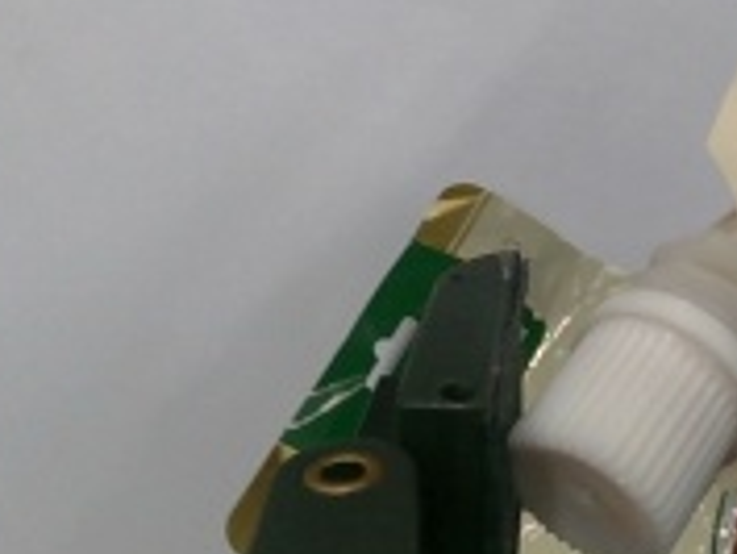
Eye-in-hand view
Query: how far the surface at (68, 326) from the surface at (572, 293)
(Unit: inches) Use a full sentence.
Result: The surface at (68, 326) and the surface at (572, 293) are 6.1 inches apart.
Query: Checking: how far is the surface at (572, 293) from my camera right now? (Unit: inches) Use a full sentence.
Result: In camera coordinates, the surface at (572, 293) has a depth of 10.7 inches.
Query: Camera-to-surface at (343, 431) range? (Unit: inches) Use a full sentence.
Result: Along the camera's viewing axis, the surface at (343, 431) is 9.3 inches out.
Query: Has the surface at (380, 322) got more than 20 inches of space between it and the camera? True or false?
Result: False
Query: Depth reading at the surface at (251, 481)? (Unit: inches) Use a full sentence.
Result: The surface at (251, 481) appears at a camera distance of 9.6 inches.
